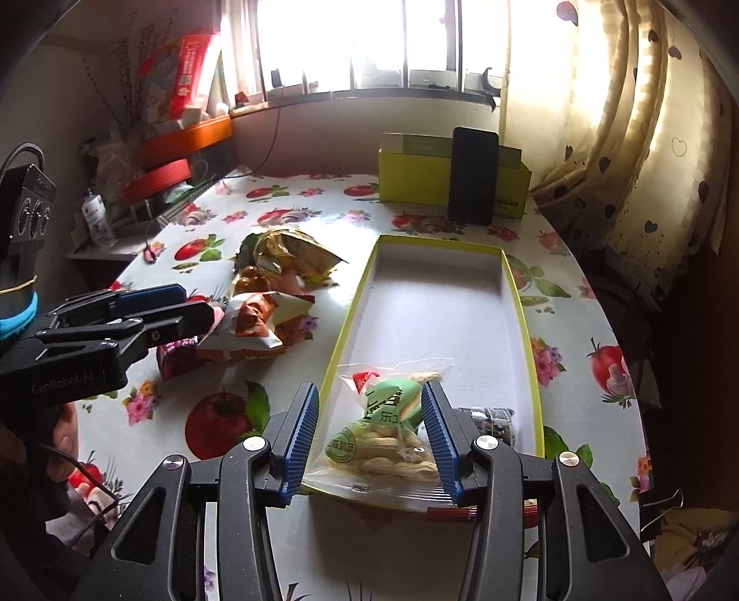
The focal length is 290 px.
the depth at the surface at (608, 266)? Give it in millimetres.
The distance from the camera to the surface at (608, 266) is 524 mm.
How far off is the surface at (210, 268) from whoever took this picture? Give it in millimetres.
The surface at (210, 268) lies at roughly 369 mm from the camera.
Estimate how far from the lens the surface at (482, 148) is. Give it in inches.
The surface at (482, 148) lies at roughly 15 in from the camera.
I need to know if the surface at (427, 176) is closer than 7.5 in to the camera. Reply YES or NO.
NO
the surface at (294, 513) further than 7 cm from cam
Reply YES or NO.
YES
